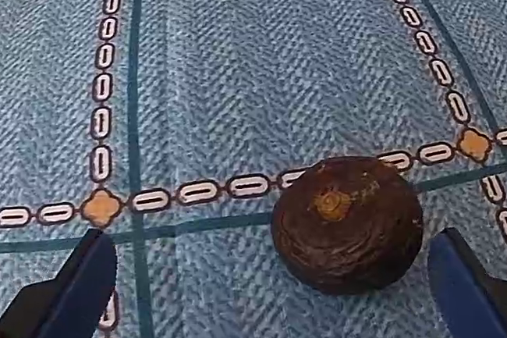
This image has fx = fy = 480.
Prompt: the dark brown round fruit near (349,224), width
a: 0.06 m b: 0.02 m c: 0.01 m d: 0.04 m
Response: d

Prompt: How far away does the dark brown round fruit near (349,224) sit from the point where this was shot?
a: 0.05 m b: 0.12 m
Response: b

